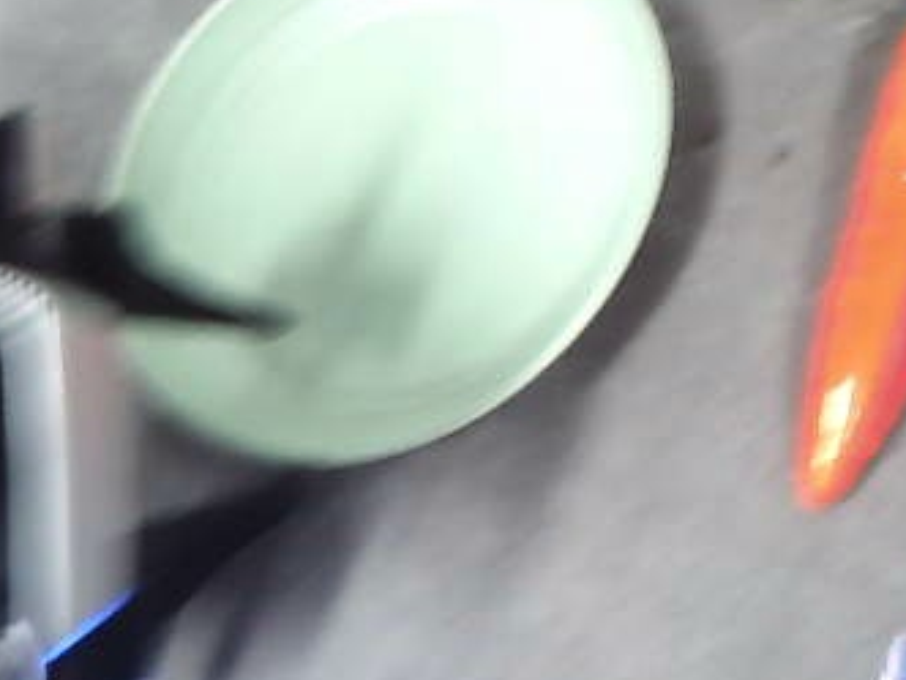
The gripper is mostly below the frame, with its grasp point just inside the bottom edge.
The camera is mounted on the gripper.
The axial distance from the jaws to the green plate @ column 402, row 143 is 32 centimetres.
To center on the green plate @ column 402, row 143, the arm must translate left.
